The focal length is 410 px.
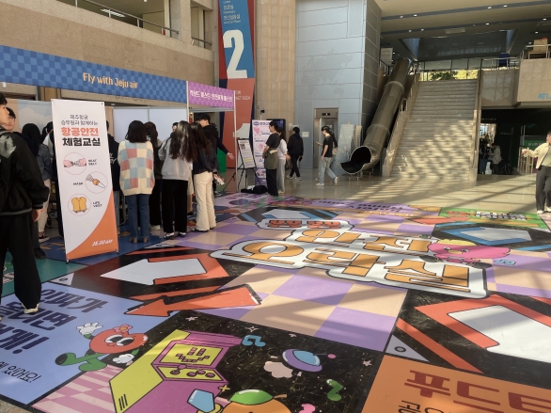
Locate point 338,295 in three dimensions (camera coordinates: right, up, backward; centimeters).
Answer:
(57, -80, -372)

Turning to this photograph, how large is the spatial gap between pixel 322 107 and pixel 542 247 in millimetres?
11283

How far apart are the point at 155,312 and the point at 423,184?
395 inches

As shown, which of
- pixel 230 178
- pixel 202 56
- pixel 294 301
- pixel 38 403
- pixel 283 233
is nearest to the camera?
pixel 38 403

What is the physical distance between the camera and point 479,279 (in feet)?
13.6

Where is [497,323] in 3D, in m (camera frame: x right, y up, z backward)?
(1.72, -0.90, -3.22)

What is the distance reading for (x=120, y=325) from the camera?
10.3 ft

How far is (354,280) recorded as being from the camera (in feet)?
13.5

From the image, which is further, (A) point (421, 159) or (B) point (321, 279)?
(A) point (421, 159)

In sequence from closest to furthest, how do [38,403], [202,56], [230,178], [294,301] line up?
[38,403]
[294,301]
[230,178]
[202,56]

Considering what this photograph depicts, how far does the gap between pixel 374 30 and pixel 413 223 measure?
11667 millimetres

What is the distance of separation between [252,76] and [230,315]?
13464mm

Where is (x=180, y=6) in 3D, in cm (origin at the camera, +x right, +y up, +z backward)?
(-322, 675, -1392)

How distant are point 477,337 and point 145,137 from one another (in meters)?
4.17

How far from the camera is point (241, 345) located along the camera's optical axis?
2814mm

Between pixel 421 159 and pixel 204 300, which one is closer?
pixel 204 300

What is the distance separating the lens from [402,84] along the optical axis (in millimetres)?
17238

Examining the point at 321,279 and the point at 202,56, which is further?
the point at 202,56

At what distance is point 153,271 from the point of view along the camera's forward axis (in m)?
4.36

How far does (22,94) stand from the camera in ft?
29.0

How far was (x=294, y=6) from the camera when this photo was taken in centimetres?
1567

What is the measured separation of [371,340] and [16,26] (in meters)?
9.86

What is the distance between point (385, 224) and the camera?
21.9 feet
